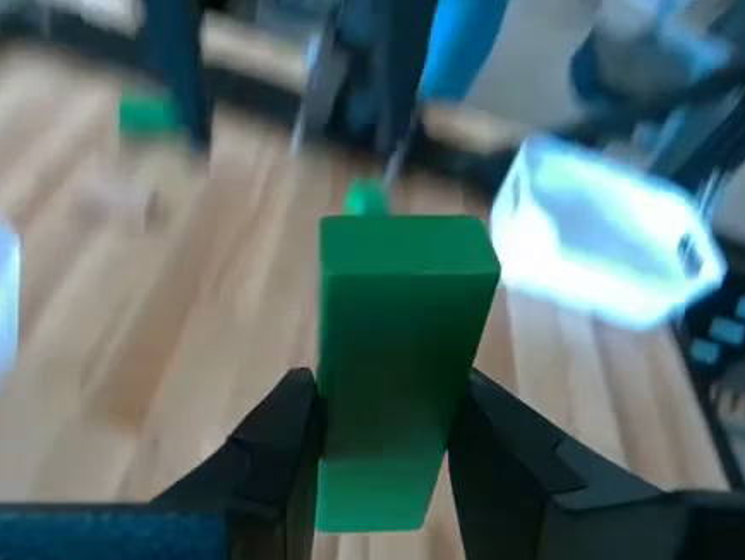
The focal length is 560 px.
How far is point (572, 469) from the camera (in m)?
0.07
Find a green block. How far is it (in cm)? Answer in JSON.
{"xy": [409, 267], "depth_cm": 7.8}
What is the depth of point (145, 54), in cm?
59.0
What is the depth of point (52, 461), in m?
0.31
